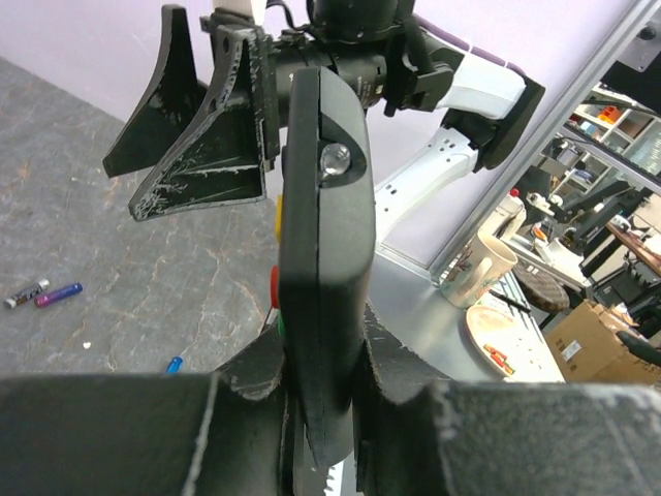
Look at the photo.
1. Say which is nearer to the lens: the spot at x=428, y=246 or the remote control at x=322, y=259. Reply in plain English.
Out of the spot at x=428, y=246 and the remote control at x=322, y=259, closest to the camera is the remote control at x=322, y=259.
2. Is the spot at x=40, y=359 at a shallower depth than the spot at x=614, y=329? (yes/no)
yes
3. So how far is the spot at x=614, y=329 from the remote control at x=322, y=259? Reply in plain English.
A straight line from the spot at x=614, y=329 to the remote control at x=322, y=259 would be 117.6 inches long.
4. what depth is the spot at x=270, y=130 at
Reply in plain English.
Relative to the camera, the spot at x=270, y=130 sits at a depth of 9.8 inches.
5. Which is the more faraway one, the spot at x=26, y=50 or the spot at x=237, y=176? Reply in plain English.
Comparing how far the spot at x=26, y=50 and the spot at x=237, y=176 are from the camera, the farther is the spot at x=26, y=50.
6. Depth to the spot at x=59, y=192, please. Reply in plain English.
The depth of the spot at x=59, y=192 is 20.6 inches.
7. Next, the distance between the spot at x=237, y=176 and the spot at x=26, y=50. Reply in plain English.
From the spot at x=237, y=176 to the spot at x=26, y=50 it is 30.3 inches.
